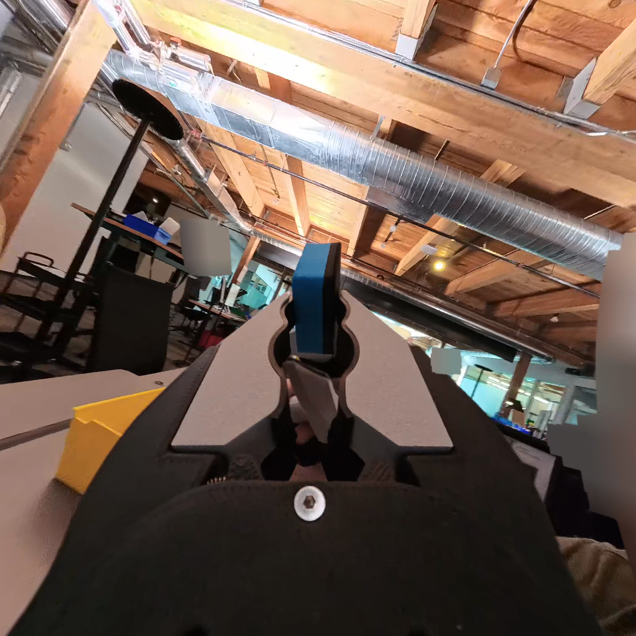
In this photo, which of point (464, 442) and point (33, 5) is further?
point (33, 5)

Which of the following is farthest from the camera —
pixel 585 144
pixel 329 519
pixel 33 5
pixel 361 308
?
pixel 33 5

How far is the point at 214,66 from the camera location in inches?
113.79

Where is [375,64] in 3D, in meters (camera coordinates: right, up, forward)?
(0.427, 1.876, 1.972)

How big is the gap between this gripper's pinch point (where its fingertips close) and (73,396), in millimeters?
694

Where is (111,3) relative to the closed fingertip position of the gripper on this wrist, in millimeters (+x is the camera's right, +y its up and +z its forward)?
(-1509, 2284, 1797)

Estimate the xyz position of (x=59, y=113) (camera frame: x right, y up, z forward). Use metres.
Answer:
(-2.073, 1.640, 2.142)

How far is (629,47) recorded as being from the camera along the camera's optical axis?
4.924 feet

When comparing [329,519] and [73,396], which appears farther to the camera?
[73,396]

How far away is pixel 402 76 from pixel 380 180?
2.322 feet

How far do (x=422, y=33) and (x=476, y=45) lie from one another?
0.473 meters

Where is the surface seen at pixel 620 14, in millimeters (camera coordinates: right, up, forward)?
(1761, 1765, 1551)

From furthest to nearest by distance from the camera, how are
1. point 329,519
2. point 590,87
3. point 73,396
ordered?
1. point 590,87
2. point 73,396
3. point 329,519

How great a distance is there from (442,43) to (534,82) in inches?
28.53

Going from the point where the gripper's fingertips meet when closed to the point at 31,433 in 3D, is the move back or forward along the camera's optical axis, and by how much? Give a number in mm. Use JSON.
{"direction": "forward", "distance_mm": 278}

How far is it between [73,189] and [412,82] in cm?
505.7

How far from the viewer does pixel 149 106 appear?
1.610 m

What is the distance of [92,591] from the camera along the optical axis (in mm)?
41

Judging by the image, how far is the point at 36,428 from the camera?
0.444m

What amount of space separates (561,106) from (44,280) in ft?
12.677

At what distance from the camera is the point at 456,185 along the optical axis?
2260 mm

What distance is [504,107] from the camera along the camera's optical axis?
1916 millimetres

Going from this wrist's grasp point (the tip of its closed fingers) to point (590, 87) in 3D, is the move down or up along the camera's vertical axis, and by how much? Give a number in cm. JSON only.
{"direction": "up", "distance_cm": 145.3}

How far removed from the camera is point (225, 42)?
2134mm

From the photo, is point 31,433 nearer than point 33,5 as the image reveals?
Yes

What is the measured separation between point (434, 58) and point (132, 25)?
250.4 cm

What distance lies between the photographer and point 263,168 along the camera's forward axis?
16.115ft
